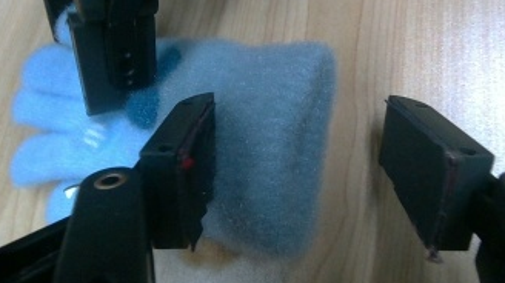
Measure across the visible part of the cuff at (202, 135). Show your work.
Real span ≈ 11.9 cm
Endpoints: (12, 106), (324, 154)
Apparent span = √((324 - 12)² + (154 - 106)²) = 316 px
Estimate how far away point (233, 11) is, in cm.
14.6
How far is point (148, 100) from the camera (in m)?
0.103
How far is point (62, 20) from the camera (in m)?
0.135
